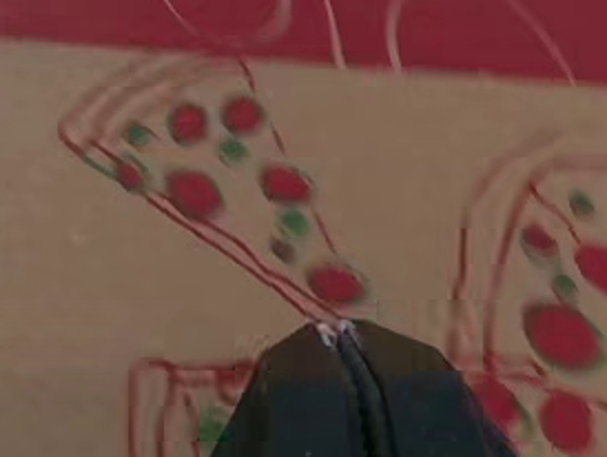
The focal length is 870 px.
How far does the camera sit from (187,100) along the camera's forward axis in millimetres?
123

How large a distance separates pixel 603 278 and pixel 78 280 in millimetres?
74

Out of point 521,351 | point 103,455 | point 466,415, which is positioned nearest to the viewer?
point 466,415

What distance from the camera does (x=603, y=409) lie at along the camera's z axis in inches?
4.53

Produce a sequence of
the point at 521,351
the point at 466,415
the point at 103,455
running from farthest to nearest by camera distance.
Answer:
the point at 521,351
the point at 103,455
the point at 466,415

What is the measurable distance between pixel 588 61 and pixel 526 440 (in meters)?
0.069

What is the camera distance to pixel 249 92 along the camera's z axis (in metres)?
0.127

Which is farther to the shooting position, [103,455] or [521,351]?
[521,351]

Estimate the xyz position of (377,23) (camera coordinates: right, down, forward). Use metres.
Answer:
(0.012, -0.032, 0.140)

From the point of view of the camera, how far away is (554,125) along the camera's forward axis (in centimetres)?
13.9

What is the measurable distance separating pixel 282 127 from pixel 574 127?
48mm

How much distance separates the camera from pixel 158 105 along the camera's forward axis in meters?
0.122

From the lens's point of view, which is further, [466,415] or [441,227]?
[441,227]

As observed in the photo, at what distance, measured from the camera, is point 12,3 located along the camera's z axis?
0.124 metres

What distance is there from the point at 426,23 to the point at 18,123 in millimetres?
67

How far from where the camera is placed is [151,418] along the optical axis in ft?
0.325

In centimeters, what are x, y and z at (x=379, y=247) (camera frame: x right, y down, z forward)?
(1.0, 0.3, 11.9)

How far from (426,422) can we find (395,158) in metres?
0.061

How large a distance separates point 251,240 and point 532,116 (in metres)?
0.053

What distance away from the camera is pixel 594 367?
11.8cm

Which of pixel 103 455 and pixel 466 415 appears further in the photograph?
pixel 103 455

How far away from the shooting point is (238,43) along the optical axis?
13.1cm

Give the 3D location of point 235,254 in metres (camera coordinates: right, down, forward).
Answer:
(-0.009, 0.003, 0.113)
